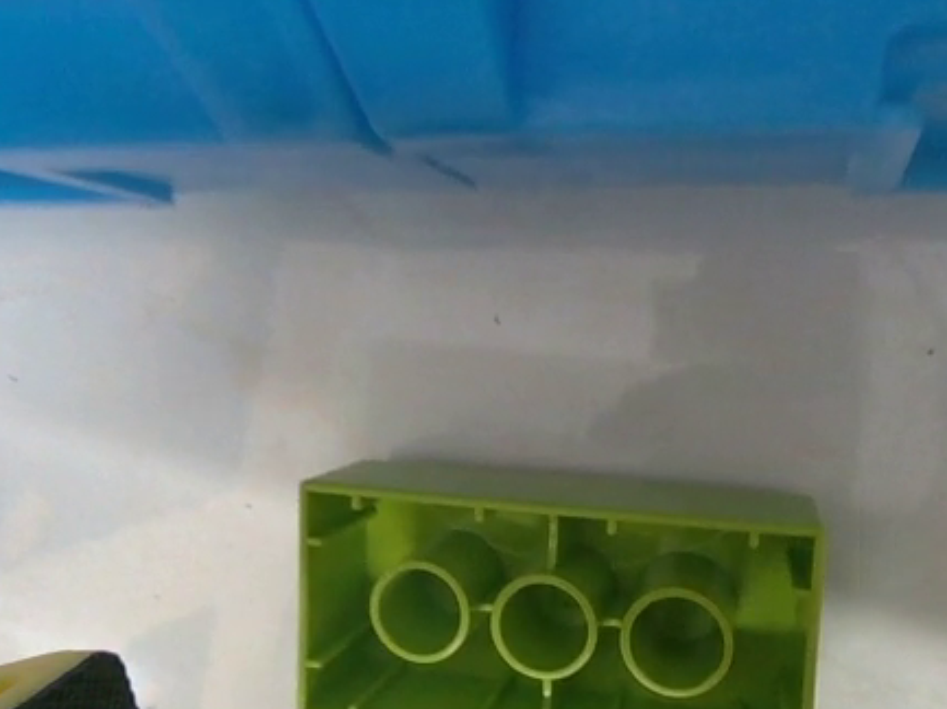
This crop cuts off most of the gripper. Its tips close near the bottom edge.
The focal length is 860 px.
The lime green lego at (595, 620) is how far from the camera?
0.107 meters

